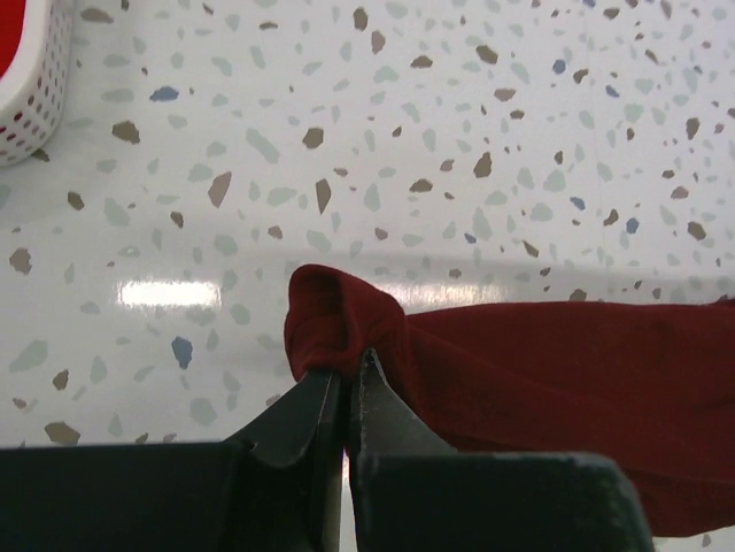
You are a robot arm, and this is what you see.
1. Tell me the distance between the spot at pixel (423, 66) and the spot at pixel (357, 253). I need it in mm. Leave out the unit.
169
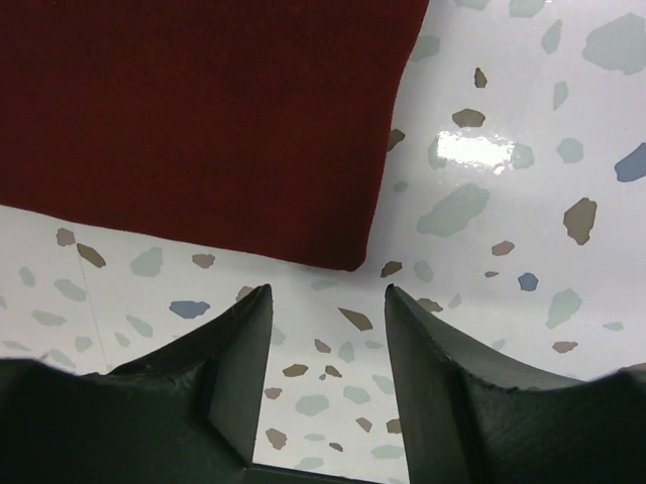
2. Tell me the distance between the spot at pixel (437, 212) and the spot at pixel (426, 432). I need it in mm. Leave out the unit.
84
